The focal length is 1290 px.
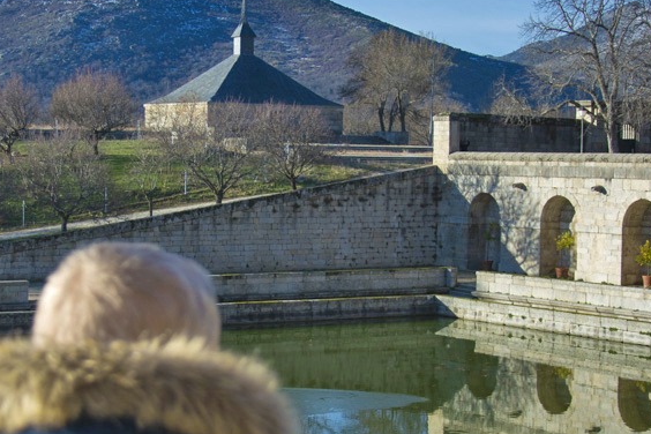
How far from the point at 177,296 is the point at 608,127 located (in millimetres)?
38348

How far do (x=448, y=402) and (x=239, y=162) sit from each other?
68.8ft

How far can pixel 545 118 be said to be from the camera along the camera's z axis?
134 feet

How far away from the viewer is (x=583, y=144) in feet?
137

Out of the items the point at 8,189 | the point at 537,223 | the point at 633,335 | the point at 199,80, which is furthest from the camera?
the point at 199,80

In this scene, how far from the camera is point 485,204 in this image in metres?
36.6

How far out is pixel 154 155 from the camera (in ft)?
150

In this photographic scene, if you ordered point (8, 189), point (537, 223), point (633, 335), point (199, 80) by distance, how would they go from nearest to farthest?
point (633, 335)
point (537, 223)
point (8, 189)
point (199, 80)

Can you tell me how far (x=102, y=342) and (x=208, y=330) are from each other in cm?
18

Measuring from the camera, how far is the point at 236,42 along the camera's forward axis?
68980mm

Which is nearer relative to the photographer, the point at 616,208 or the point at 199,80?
the point at 616,208

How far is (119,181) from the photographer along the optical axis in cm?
4395

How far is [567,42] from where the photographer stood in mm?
46528

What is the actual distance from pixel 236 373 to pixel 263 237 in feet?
111

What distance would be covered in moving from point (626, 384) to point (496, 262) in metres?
12.2

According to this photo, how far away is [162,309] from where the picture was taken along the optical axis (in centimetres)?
205

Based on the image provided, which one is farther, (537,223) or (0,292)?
(537,223)

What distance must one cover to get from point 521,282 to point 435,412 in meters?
9.27

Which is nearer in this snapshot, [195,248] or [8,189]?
[195,248]

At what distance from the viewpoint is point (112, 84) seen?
61.5 meters

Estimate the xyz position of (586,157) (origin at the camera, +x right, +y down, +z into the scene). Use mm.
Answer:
(6549, -1487, 32705)

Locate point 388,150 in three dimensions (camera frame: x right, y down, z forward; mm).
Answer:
(2456, -2599, 50782)

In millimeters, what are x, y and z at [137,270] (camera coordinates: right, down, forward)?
(-300, 86, 2048)
